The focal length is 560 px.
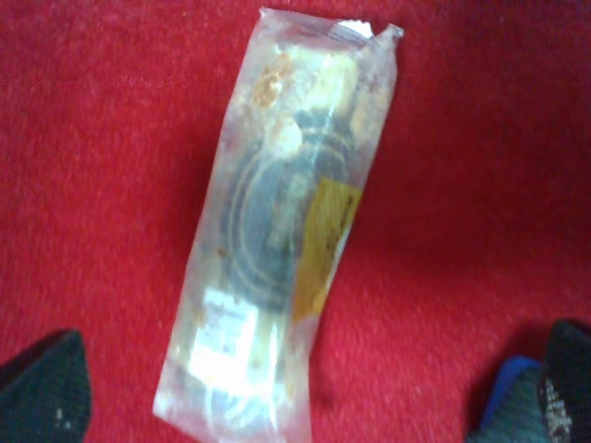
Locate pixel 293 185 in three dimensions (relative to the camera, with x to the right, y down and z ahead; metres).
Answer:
(-0.001, -0.008, 0.144)

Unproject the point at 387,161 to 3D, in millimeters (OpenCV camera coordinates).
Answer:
(31, -19, 188)

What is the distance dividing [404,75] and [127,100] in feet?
0.292

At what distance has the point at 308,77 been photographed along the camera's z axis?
0.142 metres

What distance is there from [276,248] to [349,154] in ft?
0.109

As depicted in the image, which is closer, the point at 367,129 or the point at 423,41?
the point at 367,129

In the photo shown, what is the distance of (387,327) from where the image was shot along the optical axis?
19.0cm

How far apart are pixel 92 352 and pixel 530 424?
13.6 cm

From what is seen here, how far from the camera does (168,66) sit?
0.581 ft

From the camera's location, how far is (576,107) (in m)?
0.184

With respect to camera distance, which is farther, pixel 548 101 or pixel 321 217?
pixel 548 101

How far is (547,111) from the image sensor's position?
0.185 m

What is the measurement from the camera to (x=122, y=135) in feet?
0.585

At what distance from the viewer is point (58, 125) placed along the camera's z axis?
179 mm

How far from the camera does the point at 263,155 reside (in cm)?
14.5

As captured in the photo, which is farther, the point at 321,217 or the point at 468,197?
the point at 468,197

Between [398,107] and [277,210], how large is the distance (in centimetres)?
6.6

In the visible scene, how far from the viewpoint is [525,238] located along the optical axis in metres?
0.186

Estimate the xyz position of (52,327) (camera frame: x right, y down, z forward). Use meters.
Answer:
(-0.078, 0.035, 0.183)

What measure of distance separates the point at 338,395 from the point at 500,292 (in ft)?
0.212

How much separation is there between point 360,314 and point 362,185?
0.153ft
